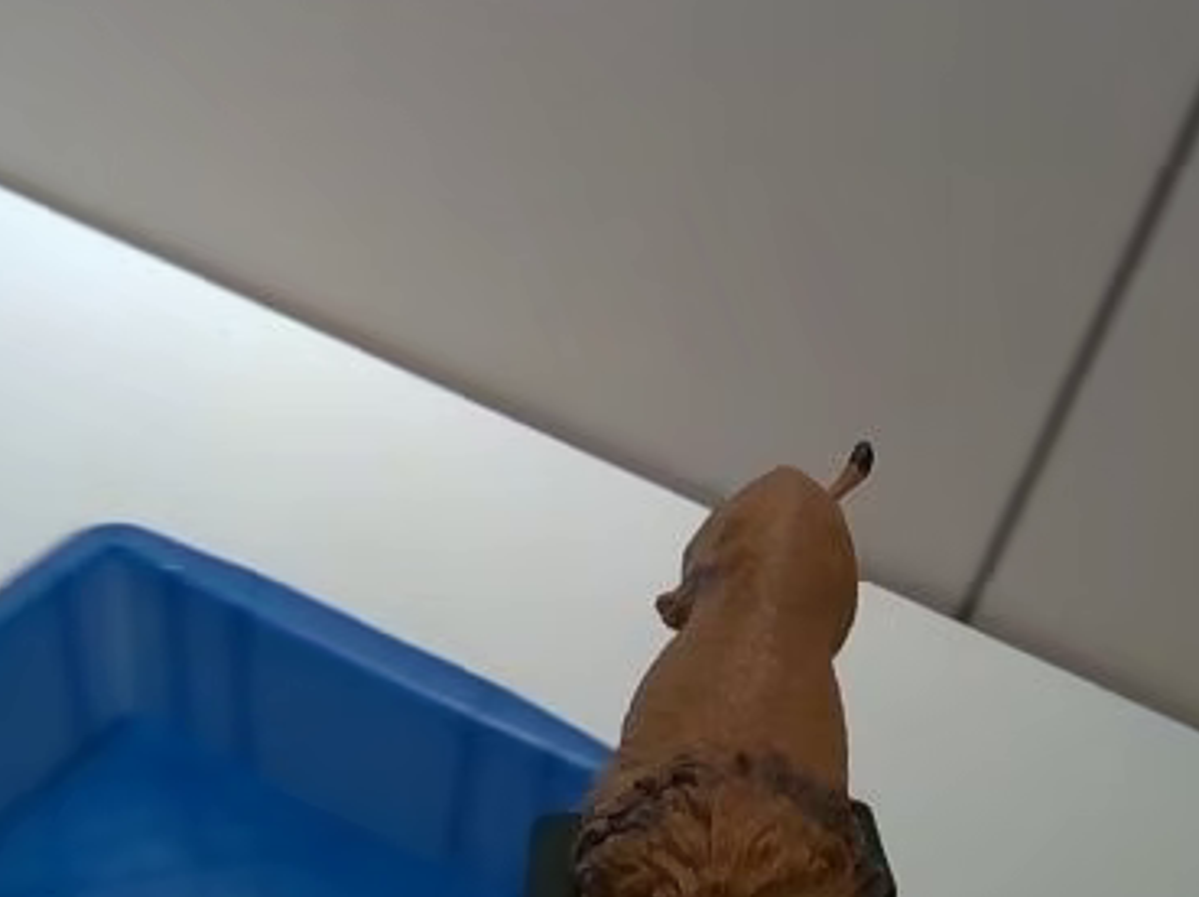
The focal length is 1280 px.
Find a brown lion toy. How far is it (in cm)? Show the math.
Position in the image: (752, 729)
Edges: (599, 783), (846, 776)
Apparent size = sqrt((846 - 599)**2 + (783 - 776)**2) = 247 px
Real size ~ 2.8 cm
Depth = focal length * real size / apparent size = 1280 * 2.8 / 247 = 14.5 cm
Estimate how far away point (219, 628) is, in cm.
35.6
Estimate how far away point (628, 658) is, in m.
0.470
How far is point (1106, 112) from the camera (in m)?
0.416
